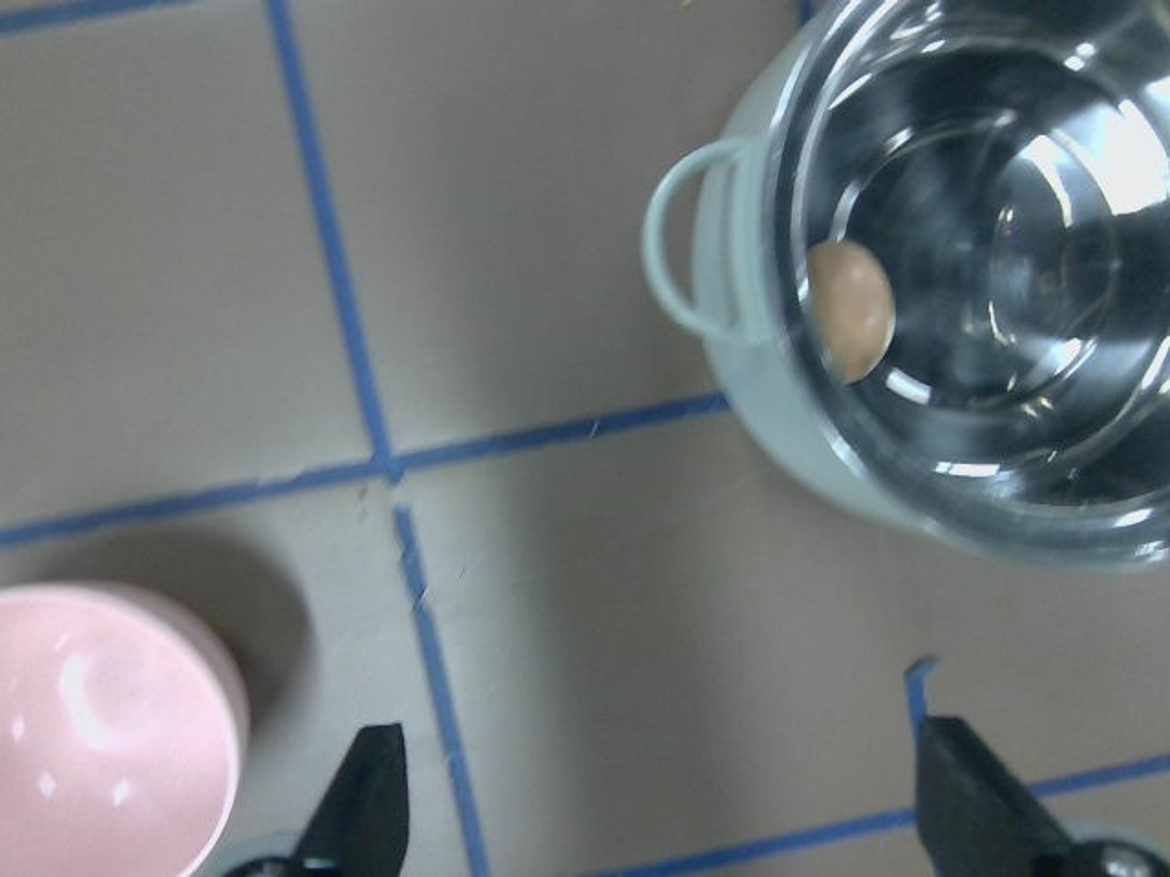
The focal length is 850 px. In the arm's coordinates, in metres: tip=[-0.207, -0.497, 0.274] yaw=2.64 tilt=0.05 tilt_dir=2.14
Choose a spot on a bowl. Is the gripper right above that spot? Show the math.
Bowl: pixel (123, 702)
Spot straight below the gripper: (593, 484)
Gap right in the picture ≈ -0.235 m
Gap up in the picture ≈ -0.102 m
Picture right, in the arm's axes = (cos(yaw), sin(yaw)) = (cos(2.64), sin(2.64)) = (-0.877, 0.481)
Picture up, in the arm's axes = (-sin(yaw), cos(yaw)) = (-0.481, -0.877)
Move = gap right * picture right + gap up * picture up = -0.235 * (-0.877, 0.481) + (-0.102) * (-0.481, -0.877) = (0.255, -0.024) m
Goal = tip + move = (-0.207, -0.497) + (0.255, -0.024) = (0.048, -0.521) m
Distance to move = sqrt(0.255^2 + (-0.024)^2) = 0.256 m
Lined up (within 0.02 m)? 0.256 >= 0.02, so no
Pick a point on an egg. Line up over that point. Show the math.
Egg: pixel (847, 274)
Spot straight below the gripper: (593, 484)
Gap right in the picture ≈ 0.112 m
Gap up in the picture ≈ 0.103 m
Picture right, in the arm's axes = (cos(yaw), sin(yaw)) = (cos(2.64), sin(2.64)) = (-0.877, 0.481)
Picture up, in the arm's axes = (-sin(yaw), cos(yaw)) = (-0.481, -0.877)
Move = gap right * picture right + gap up * picture up = 0.112 * (-0.877, 0.481) + 0.103 * (-0.481, -0.877) = (-0.148, -0.036) m
Goal = tip + move = (-0.207, -0.497) + (-0.148, -0.036) = (-0.355, -0.533) m
Distance to move = sqrt((-0.148)^2 + (-0.036)^2) = 0.152 m
Lined up to begin with (within 0.02 m)? 0.152 >= 0.02, so no
